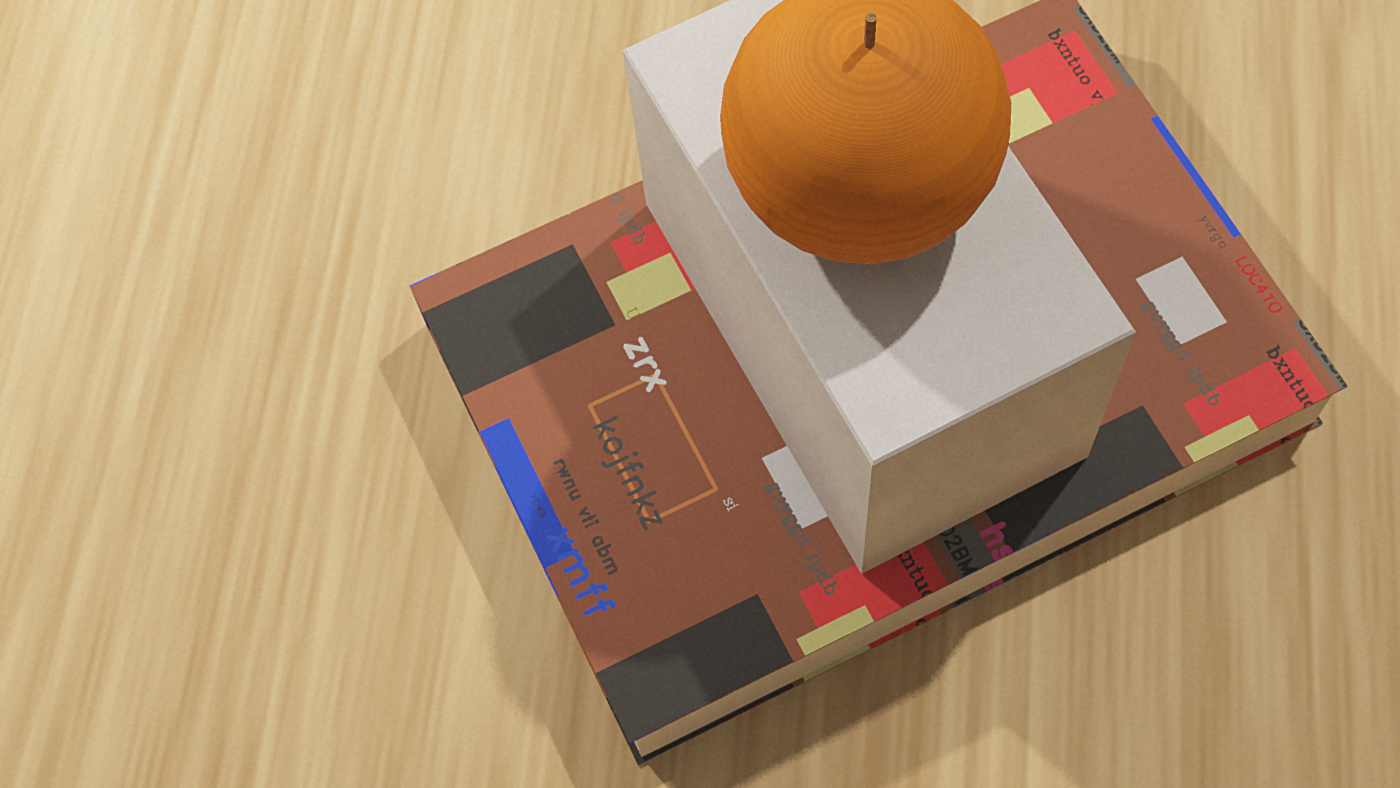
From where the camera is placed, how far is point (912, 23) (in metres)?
0.419

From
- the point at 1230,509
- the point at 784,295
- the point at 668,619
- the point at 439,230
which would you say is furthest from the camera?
the point at 439,230

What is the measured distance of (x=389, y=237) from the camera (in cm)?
60.4

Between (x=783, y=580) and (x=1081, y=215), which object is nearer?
(x=783, y=580)

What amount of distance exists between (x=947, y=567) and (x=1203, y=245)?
0.128 meters

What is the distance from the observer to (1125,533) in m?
0.552

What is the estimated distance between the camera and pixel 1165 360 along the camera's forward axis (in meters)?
0.543

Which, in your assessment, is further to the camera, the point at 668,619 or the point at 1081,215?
the point at 1081,215

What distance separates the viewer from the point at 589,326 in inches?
21.89

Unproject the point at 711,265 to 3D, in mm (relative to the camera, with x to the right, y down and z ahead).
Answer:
(3, -36, 517)

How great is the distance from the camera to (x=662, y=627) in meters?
0.518

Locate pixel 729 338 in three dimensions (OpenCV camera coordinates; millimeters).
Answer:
(9, -16, 544)

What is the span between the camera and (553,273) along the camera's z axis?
564 mm

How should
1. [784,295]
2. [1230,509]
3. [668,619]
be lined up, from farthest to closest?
[1230,509], [668,619], [784,295]

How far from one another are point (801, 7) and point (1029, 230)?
8.6cm

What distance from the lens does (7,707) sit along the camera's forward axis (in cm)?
54.8

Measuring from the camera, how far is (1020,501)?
20.78 inches

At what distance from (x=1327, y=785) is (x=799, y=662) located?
0.151m

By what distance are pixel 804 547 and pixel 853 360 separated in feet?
0.288

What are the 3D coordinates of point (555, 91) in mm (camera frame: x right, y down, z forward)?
(-48, -101, 623)

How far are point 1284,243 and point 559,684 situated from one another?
264 millimetres

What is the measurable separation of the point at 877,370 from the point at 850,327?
0.52 inches

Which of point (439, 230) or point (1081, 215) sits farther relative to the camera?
point (439, 230)
